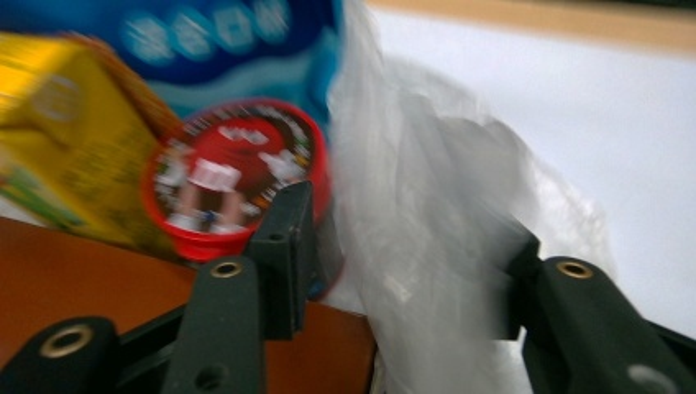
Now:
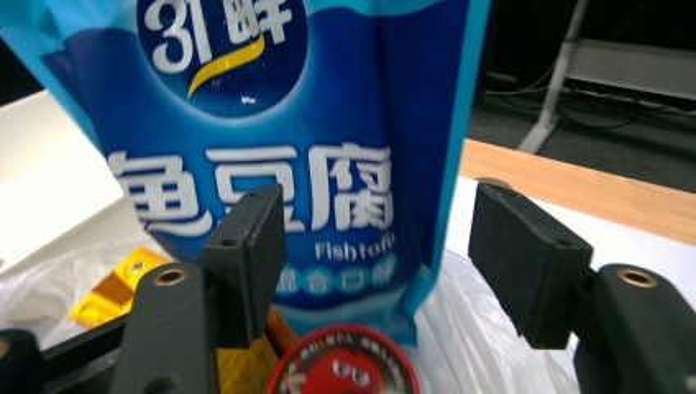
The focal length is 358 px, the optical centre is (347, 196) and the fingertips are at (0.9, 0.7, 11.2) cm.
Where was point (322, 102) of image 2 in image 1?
out of view
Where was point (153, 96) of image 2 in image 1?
out of view
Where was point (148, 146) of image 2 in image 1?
out of view
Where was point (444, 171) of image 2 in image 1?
out of view
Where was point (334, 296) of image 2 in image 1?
[218, 57]
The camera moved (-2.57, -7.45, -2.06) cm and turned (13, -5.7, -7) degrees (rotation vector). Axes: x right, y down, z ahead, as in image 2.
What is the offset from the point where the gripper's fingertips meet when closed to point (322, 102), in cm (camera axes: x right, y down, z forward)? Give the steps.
Match in image 1: out of view, so can't triangulate
Estimated depth ~ 12.4 cm
Right of the camera = (x - centre x) * depth / focal length = (322 - 347) * 12.4 / 358 = -0.9 cm
Down from the camera = (y - centre y) * depth / focal length = (102 - 196) * 12.4 / 358 = -3.3 cm
From the fingertips = (right, down, depth) - fingertips = (-0.9, -3.3, 12.4) - (0.9, 0.7, 11.2) = (-1.8, -4.0, 1.2) cm
Is that point where the fingertips would close? no
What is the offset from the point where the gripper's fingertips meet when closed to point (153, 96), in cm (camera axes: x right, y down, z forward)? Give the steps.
Match in image 1: out of view, so can't triangulate
Estimated depth ~ 13.0 cm
Right of the camera = (x - centre x) * depth / focal length = (153 - 347) * 13.0 / 358 = -7.0 cm
Down from the camera = (y - centre y) * depth / focal length = (96 - 196) * 13.0 / 358 = -3.6 cm
From the fingertips = (right, down, depth) - fingertips = (-7.0, -3.6, 13.0) - (0.9, 0.7, 11.2) = (-7.9, -4.3, 1.8) cm
Is that point where the fingertips would close? no
